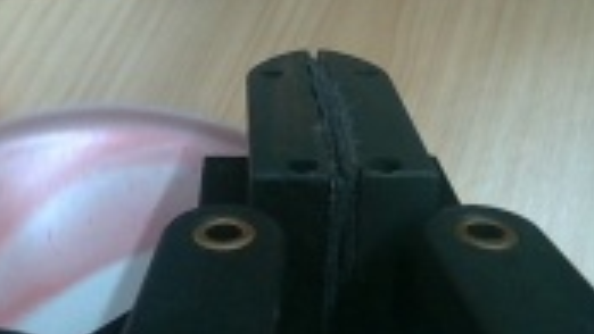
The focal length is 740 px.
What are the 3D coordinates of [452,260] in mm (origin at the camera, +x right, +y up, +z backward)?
(14, -8, -70)

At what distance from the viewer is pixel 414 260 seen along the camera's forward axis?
0.249 ft

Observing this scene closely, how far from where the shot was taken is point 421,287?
75 millimetres

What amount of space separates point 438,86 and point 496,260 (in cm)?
14.0

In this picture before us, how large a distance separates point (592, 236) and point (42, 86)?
0.14m

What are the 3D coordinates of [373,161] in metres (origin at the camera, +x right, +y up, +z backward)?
(0.008, 0.001, -0.081)

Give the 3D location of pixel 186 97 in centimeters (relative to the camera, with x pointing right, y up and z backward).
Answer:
(-3.0, 1.9, -19.4)

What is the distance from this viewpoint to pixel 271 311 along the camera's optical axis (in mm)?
63

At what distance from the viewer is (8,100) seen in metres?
0.19

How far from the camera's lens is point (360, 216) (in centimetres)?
7.9

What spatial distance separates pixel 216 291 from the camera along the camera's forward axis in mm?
65

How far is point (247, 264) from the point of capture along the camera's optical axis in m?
0.07

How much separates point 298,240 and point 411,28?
14.3 centimetres

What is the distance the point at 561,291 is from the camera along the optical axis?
0.07m

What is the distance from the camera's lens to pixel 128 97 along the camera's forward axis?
0.627 feet
